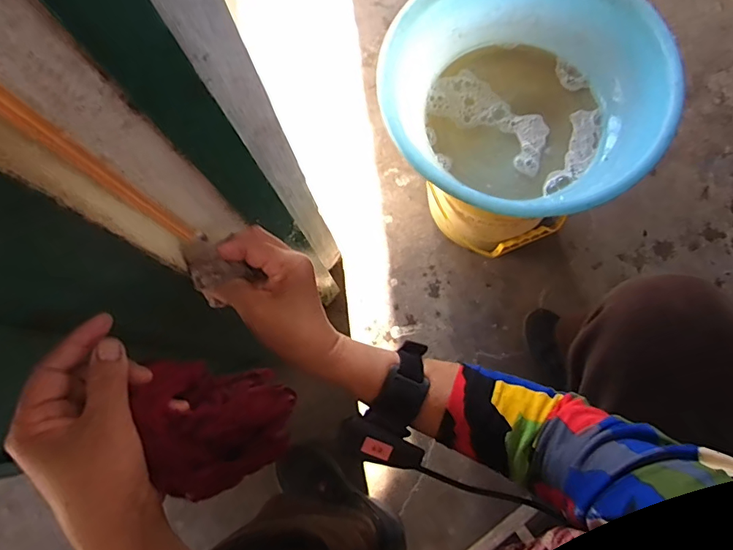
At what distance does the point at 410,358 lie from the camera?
0.390m

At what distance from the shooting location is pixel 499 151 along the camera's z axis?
0.626m

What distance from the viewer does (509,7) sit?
0.644 meters

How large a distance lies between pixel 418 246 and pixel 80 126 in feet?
2.199

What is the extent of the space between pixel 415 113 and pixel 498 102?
11.9 cm

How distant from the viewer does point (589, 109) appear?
0.630 meters

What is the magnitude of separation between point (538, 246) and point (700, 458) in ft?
2.042

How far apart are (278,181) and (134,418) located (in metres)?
0.305

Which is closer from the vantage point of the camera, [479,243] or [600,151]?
[600,151]

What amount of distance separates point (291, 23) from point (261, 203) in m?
0.751

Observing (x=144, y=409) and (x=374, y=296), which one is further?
(x=374, y=296)

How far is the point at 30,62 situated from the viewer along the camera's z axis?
0.752 ft

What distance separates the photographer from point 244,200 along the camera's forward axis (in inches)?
16.82

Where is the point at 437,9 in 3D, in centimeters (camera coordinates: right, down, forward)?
(9.5, -35.0, 61.6)

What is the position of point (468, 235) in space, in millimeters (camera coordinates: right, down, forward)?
(171, -66, 769)

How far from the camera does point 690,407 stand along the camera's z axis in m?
0.379

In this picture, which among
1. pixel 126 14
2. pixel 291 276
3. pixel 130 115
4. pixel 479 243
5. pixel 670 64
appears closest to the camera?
pixel 126 14

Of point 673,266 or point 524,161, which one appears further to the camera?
point 673,266

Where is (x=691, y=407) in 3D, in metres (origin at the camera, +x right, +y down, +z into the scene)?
(0.280, 0.114, 0.380)

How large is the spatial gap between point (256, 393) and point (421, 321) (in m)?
0.502

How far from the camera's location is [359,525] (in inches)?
24.73

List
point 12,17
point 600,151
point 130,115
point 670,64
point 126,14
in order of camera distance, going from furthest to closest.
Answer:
point 600,151 → point 670,64 → point 130,115 → point 126,14 → point 12,17

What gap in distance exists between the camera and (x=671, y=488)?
251 millimetres
